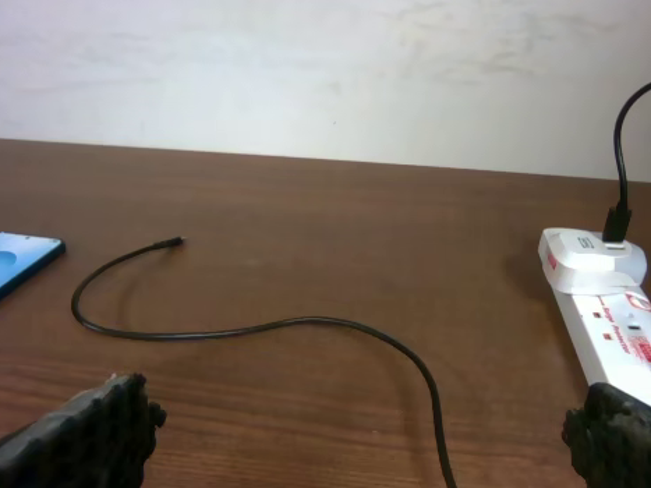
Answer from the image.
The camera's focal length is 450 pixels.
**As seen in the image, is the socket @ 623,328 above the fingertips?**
Yes.

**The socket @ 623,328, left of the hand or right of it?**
Right.

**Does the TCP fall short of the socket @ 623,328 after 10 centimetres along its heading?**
Yes.

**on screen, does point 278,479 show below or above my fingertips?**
Below.

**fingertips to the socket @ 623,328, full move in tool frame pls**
17.9 centimetres to the right / 11.9 centimetres down / 19.1 centimetres forward.

